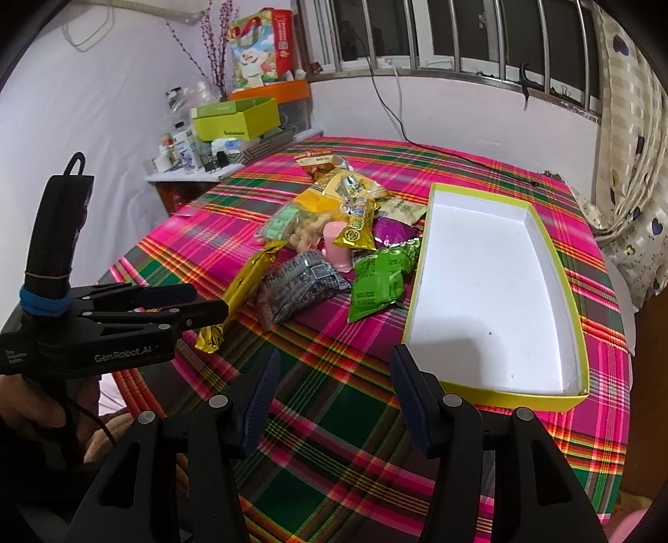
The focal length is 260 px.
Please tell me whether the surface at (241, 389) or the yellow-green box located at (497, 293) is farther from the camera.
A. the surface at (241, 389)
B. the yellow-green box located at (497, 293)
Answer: B.
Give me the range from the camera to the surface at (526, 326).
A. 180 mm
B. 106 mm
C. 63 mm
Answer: A.
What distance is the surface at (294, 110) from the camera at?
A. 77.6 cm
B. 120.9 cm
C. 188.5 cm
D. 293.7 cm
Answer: A.
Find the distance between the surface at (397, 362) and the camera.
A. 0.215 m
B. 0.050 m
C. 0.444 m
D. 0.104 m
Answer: D.
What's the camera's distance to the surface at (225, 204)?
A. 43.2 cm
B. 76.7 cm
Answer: A.
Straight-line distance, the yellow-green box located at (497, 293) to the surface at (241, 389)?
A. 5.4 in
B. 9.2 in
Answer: B.
